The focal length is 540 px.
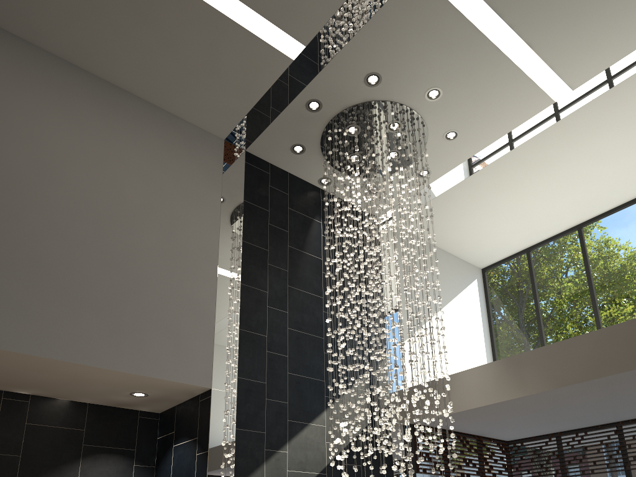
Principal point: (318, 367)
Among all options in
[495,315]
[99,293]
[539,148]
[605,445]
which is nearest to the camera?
[99,293]

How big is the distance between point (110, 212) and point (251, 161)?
2128 millimetres

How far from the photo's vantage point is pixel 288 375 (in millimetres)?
6166

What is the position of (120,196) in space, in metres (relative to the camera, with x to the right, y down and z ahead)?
(-1.99, -1.72, 5.39)

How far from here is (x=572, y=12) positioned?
5.00m

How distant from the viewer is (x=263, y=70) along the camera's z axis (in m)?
5.55

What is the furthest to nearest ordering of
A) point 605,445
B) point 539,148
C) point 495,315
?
point 495,315 > point 605,445 > point 539,148

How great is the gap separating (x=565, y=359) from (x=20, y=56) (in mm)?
6188

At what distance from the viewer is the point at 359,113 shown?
612cm

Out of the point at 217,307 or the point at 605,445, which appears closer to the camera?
the point at 217,307

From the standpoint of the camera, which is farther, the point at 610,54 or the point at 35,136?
the point at 610,54

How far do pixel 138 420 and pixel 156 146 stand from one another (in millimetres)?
3061

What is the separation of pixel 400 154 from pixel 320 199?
59.2 inches

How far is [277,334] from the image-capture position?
245 inches

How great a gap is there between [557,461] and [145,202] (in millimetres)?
6575

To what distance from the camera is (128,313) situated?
512 centimetres

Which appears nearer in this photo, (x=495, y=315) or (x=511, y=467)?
(x=511, y=467)

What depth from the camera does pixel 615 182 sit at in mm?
7361

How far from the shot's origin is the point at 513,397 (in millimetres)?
6048

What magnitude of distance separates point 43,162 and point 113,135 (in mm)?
866

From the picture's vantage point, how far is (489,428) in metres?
7.55

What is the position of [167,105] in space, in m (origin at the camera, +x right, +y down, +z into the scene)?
(-1.68, -2.92, 5.97)

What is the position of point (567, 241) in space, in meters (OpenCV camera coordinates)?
(3.93, -1.97, 8.43)
